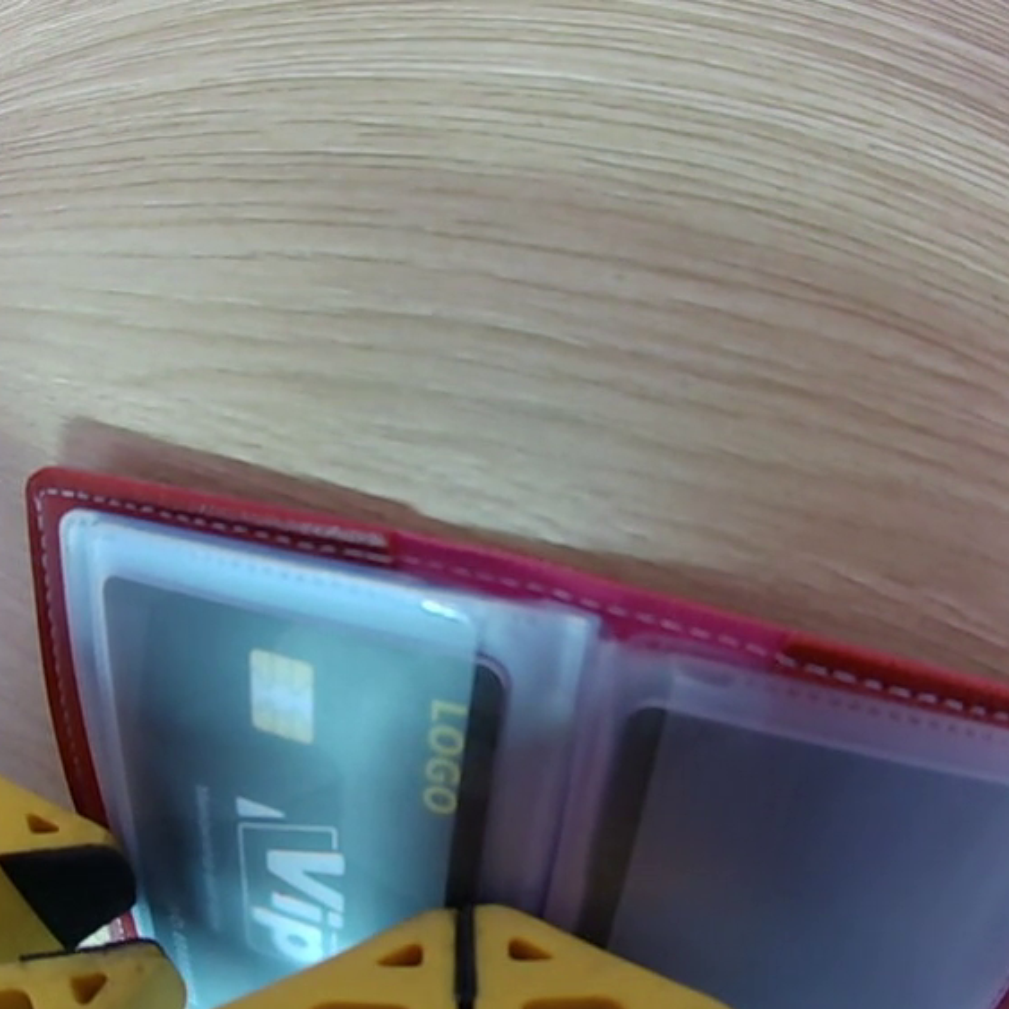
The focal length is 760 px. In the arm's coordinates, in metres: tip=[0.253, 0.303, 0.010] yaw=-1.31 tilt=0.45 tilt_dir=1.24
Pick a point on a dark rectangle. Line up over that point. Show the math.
Dark rectangle: pixel (827, 841)
Going straight down, the gripper lands at: (493, 913)
Offset right in the image ≈ 0.040 m
Offset up in the image ≈ 0.025 m
Image right, in the arm's axes = (cos(yaw), sin(yaw)) = (cos(-1.31), sin(-1.31)) = (0.258, -0.966)
Image up, in the arm's axes = (-sin(yaw), cos(yaw)) = (0.966, 0.258)
Move = offset right · image right + offset up · image up = 0.040 · (0.258, -0.966) + 0.025 · (0.966, 0.258) = (0.034, -0.032) m
Goal = tip + move = (0.253, 0.303) + (0.034, -0.032) = (0.287, 0.271) m
Distance to move = √(0.034² + (-0.032)²) = 0.047 m
Lined up before moving (within 0.02 m)? 0.047 ≥ 0.02, so no
